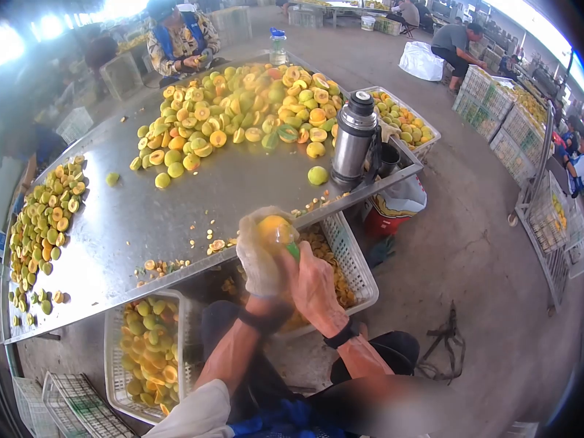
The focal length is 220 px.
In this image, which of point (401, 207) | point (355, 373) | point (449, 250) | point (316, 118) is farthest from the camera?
point (449, 250)

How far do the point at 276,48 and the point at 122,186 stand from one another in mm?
1134

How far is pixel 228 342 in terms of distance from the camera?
33.6 centimetres

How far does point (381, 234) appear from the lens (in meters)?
1.035

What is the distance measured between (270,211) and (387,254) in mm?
846

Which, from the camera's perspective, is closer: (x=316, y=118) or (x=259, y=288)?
(x=259, y=288)

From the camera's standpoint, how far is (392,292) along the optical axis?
3.052 feet

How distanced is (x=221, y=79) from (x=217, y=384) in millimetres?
1255

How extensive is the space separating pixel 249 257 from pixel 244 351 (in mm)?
175

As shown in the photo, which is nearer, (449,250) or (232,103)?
(232,103)

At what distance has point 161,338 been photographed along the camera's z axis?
0.593 metres

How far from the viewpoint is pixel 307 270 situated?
1.102ft

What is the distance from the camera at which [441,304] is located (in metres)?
0.897

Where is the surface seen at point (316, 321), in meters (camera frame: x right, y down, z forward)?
(0.041, 0.165, 0.335)

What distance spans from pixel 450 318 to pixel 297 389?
829mm

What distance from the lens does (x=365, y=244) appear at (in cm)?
100.0

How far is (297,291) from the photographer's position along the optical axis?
1.126 ft

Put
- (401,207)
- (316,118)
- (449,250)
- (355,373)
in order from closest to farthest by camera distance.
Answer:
1. (355,373)
2. (316,118)
3. (401,207)
4. (449,250)

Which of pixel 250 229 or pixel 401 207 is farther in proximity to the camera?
pixel 401 207

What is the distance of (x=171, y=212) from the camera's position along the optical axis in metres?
0.643

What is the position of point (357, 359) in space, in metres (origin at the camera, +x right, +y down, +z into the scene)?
(0.112, 0.229, 0.305)

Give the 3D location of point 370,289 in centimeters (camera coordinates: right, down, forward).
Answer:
(25.7, 22.5, 66.8)

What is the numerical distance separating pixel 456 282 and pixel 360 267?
74.5cm
